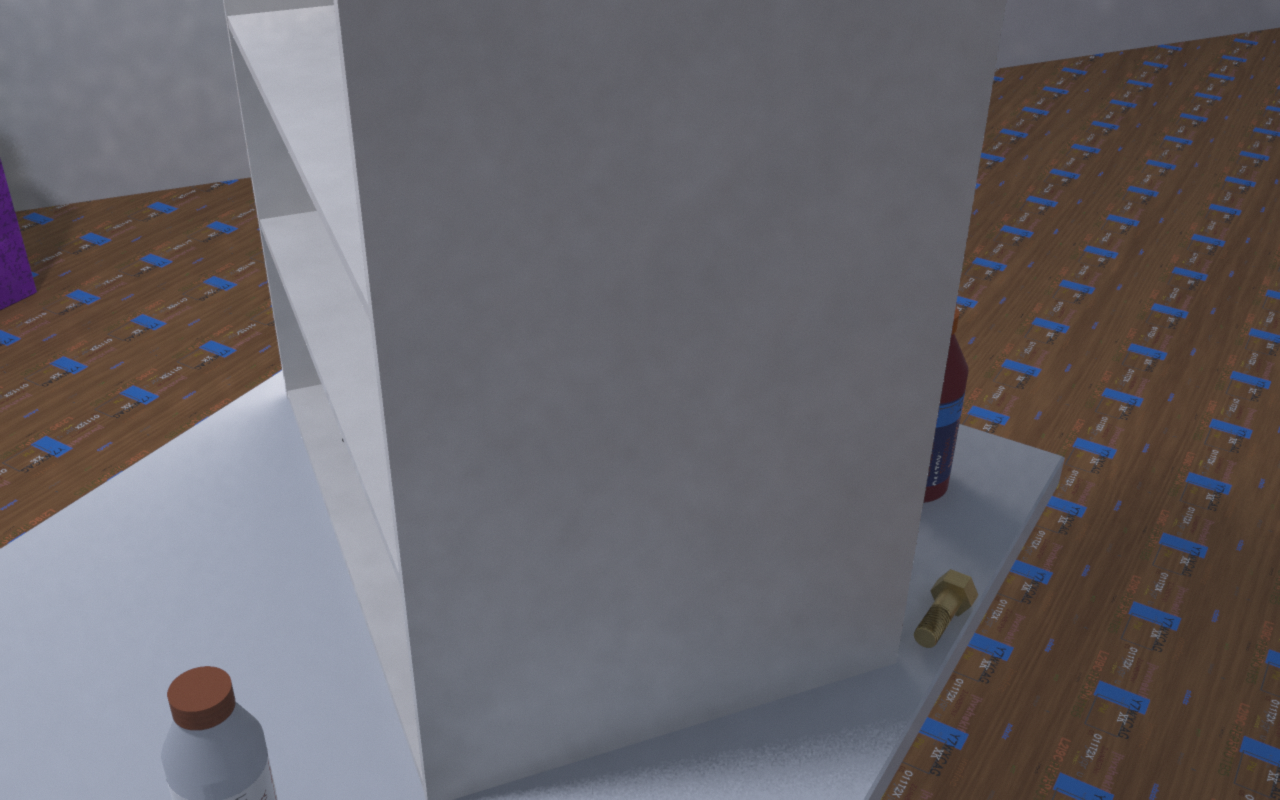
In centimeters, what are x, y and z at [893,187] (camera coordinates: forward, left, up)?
(64.0, -12.3, 10.3)

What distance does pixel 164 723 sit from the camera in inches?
31.12

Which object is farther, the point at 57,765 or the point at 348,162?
the point at 57,765

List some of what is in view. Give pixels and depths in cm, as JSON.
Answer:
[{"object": "bottle", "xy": [214, 742], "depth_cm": 63.8}]

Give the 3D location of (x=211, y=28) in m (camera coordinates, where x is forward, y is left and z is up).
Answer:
(2.746, 0.891, 0.772)

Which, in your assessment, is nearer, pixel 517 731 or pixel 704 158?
pixel 704 158

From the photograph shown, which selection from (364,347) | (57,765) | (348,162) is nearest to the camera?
(348,162)

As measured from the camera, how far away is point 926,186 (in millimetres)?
647

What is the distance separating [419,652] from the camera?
0.68 m

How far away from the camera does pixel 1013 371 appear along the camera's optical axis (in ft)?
7.56

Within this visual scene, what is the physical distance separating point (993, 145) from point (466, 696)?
2.73 metres

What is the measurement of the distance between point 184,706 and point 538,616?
0.590 feet

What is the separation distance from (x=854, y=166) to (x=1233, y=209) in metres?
2.56

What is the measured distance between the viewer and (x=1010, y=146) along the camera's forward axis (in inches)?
123.93

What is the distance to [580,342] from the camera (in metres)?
0.62

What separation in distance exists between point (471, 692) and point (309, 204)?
45.4 cm

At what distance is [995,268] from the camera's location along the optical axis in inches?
103.34

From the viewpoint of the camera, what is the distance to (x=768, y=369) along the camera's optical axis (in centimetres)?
67.0
